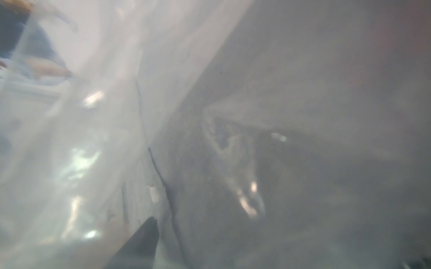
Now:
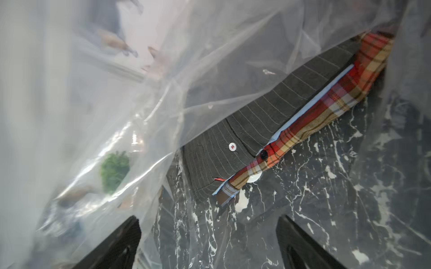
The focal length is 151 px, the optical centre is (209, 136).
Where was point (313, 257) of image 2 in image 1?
on the gripper
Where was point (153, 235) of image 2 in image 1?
out of view
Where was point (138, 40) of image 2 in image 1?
[82, 64]
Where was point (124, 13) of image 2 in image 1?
[55, 34]
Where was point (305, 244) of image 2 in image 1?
on the gripper
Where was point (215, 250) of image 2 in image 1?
out of view
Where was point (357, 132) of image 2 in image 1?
out of view
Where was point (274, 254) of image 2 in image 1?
out of view
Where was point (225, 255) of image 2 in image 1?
out of view
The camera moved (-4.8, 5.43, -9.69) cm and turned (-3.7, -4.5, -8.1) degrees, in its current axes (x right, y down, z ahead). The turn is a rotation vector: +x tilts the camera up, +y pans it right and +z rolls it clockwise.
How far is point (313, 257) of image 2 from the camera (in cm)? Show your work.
In image 1: it moves with the camera, so can't triangulate
Depth by eye ≈ 6.3 cm
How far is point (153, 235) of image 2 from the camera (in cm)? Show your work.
In image 1: out of view, so can't triangulate
Depth by eye ≈ 51.5 cm
